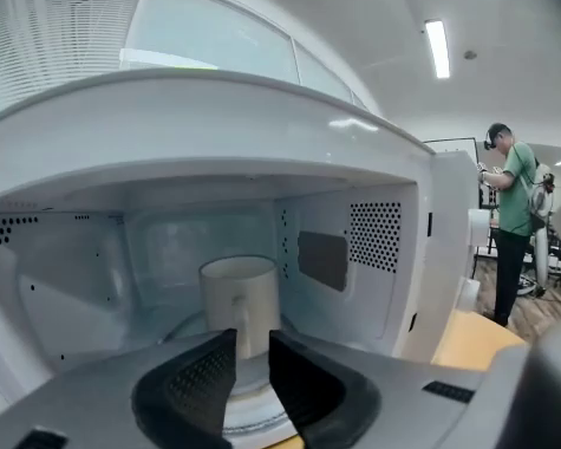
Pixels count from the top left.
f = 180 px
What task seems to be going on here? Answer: Handling a mug in a microwave
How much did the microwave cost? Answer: The photo can't show what the microwave cost, so I can't tell.
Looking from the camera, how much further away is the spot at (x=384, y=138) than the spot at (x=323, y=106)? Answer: 2.5 centimetres
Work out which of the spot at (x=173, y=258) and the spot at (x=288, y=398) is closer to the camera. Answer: The spot at (x=288, y=398)
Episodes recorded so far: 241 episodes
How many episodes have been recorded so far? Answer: So far, 241 episodes have been recorded.
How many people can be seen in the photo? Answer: One person
